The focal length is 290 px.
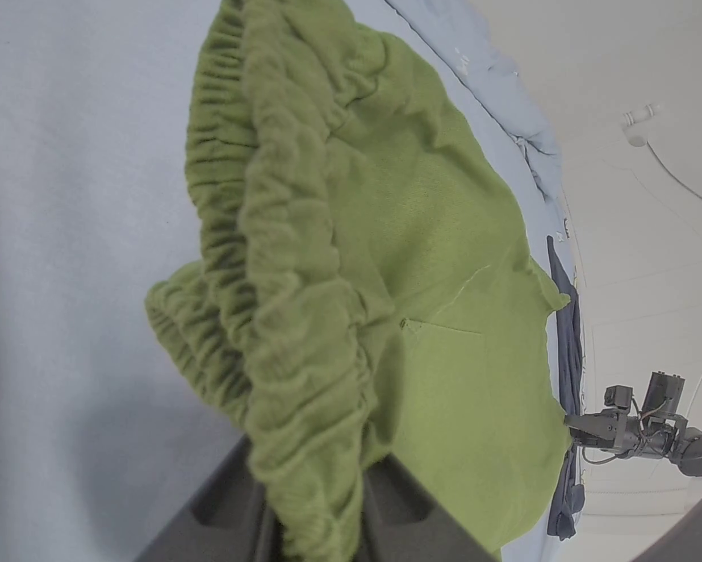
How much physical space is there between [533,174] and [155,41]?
2.886 ft

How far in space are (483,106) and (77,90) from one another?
59.9 cm

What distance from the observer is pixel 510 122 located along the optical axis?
549mm

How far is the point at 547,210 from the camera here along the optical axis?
784 mm

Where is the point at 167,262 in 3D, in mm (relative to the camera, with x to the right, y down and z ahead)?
(-57, -5, 81)

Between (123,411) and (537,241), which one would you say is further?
(537,241)

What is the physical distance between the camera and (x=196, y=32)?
9.8cm

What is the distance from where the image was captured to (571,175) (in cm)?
104.2

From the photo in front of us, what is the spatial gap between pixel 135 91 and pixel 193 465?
132mm

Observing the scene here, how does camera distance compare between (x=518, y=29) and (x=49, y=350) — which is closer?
(x=49, y=350)

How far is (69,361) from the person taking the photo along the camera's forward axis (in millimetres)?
56

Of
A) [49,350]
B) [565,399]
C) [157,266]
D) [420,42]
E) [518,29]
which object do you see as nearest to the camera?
[49,350]

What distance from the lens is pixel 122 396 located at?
65mm

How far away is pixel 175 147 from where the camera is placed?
3.44 inches

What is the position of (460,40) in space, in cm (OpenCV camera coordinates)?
(19.3, -38.6, 38.2)

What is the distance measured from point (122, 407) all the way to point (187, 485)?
3.2 cm

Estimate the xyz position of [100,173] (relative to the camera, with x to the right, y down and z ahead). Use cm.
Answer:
(-7.7, -3.3, 6.8)

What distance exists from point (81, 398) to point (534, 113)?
87.8 cm

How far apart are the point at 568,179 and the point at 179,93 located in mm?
1418

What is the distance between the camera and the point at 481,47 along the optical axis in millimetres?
417

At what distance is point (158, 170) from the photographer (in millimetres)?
82

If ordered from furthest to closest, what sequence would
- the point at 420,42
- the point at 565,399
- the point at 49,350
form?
the point at 565,399
the point at 420,42
the point at 49,350

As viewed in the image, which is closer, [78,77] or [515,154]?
[78,77]
